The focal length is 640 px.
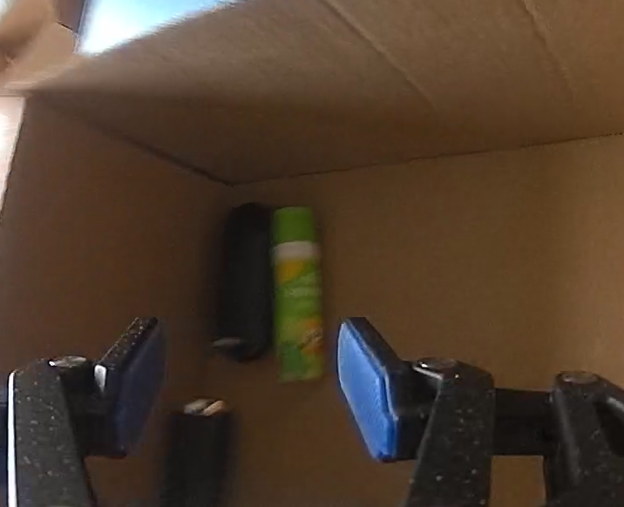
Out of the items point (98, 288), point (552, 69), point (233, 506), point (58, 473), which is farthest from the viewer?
point (233, 506)

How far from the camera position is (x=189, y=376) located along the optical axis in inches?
10.57

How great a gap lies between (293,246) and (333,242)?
0.016 metres

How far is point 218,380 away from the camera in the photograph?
0.901ft

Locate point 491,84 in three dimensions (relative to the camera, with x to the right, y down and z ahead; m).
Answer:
(0.054, -0.049, 0.183)

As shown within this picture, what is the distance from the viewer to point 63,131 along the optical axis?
22.1 cm

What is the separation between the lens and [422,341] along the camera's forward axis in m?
0.235

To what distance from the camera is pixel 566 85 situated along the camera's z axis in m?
0.178

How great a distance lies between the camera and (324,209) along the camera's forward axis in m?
0.266

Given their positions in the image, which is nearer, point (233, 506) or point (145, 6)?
point (233, 506)

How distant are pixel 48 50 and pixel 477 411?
1340mm

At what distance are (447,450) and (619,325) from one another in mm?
148

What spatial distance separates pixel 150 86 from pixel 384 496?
6.57 inches

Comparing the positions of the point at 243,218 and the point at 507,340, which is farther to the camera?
the point at 243,218

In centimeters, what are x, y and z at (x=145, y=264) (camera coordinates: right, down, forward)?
(-6.5, 0.5, 25.1)

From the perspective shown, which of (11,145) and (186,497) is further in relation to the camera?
(186,497)

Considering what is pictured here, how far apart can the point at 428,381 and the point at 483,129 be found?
0.433ft

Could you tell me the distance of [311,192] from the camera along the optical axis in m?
0.270

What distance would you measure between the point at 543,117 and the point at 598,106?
0.062ft

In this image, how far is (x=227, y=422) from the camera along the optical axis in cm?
26.4

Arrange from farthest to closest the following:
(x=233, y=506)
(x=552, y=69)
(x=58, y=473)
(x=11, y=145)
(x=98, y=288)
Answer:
1. (x=233, y=506)
2. (x=98, y=288)
3. (x=11, y=145)
4. (x=552, y=69)
5. (x=58, y=473)

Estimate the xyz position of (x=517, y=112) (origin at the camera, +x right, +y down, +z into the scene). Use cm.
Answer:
(6.6, -4.4, 19.9)

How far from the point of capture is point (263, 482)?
25.6 cm
